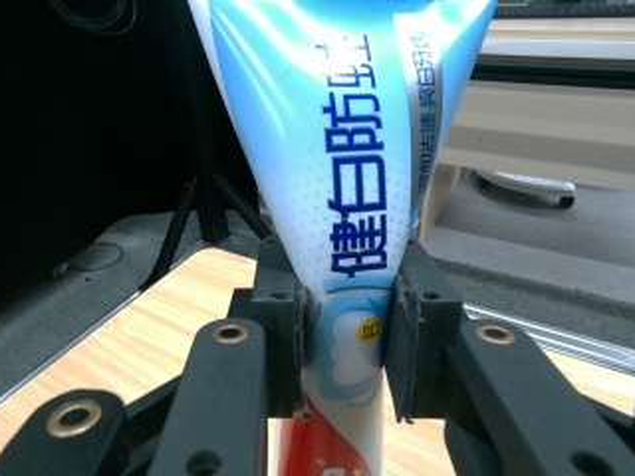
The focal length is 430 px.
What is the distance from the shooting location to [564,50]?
40.80 inches

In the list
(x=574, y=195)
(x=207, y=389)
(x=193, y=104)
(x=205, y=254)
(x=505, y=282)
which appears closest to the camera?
(x=207, y=389)

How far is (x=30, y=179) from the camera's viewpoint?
3.983 feet

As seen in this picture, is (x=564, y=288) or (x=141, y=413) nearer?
(x=141, y=413)

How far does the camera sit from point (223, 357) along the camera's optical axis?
6.4cm

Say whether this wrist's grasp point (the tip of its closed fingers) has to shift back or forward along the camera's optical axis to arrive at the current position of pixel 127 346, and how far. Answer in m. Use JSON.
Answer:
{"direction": "forward", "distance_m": 0.321}

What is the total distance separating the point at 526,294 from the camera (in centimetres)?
141.2

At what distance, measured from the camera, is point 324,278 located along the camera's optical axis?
82 millimetres

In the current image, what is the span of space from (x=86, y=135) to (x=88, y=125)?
1.26 inches

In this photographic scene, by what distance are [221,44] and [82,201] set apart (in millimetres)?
1530

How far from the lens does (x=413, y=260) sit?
8.9 centimetres

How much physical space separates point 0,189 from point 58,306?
0.430 metres

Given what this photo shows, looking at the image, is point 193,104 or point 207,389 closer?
point 207,389

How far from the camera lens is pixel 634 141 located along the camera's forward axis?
121.8 cm

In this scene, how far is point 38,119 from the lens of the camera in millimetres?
1174

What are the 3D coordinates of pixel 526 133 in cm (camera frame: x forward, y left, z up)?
(133.3, -63.5, 31.7)

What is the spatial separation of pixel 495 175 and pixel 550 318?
0.788 meters

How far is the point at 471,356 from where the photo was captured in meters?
0.067

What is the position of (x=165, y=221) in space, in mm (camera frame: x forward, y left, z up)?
(1813, 648, 72)

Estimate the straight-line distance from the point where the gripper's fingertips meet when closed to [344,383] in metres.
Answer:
0.034

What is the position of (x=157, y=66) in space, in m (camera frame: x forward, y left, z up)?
(1.465, 0.554, 0.595)

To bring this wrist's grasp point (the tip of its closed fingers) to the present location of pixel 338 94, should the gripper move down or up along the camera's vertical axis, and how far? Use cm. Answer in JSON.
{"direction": "up", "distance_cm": 3.1}

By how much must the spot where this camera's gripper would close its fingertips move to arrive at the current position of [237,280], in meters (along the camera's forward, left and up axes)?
(0.408, 0.102, -0.045)

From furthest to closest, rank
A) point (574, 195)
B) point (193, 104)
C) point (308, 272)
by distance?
point (574, 195) → point (193, 104) → point (308, 272)

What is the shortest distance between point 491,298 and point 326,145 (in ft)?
4.760

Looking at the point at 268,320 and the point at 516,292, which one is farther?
the point at 516,292

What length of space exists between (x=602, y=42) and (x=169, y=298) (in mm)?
1098
